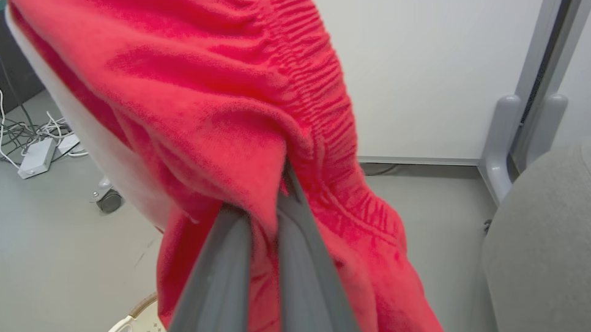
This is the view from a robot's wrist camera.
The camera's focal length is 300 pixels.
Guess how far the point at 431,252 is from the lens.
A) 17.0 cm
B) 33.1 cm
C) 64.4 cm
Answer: C
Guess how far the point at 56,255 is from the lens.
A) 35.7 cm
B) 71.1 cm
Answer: B
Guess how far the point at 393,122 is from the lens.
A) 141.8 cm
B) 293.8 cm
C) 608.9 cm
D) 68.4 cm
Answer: D
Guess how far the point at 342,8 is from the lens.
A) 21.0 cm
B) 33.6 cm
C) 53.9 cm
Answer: C
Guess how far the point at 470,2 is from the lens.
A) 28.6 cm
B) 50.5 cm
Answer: B
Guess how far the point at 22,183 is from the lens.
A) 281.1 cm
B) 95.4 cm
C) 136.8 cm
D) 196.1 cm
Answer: B
